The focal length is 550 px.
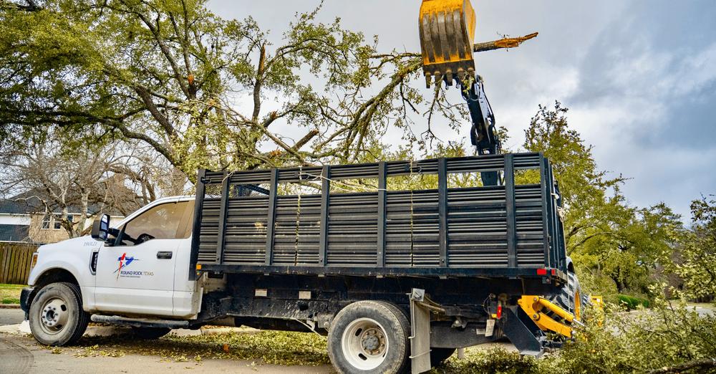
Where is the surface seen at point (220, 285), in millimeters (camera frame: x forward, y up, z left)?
(7742, -1396, 1955)

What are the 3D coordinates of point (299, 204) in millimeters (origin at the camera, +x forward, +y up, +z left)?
(7000, -225, 748)

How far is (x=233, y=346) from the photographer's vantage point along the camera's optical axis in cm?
934

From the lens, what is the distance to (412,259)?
20.5 feet

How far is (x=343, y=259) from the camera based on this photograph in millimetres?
6590

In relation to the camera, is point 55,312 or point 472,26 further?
point 55,312

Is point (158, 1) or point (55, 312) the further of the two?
point (158, 1)

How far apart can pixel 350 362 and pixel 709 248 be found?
399 cm

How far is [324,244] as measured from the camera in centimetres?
669

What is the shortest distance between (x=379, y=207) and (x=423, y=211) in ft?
1.79

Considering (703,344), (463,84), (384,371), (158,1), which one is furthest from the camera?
(158,1)

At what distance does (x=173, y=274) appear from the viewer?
773cm

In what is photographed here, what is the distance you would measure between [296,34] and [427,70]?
11.2 meters

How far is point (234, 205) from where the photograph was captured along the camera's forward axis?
7465 mm

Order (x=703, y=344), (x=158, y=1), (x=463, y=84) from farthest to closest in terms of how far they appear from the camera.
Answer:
1. (x=158, y=1)
2. (x=463, y=84)
3. (x=703, y=344)

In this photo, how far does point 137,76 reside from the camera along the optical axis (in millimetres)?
16266

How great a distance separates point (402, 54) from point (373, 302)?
17.6 ft

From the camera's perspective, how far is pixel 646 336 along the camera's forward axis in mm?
5527

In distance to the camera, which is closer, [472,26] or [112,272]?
[472,26]

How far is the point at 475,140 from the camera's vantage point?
8492mm

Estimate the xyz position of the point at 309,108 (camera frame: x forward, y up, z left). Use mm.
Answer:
(17453, 2507, 1545)

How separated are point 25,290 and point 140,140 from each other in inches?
461

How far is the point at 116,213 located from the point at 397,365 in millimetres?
26055
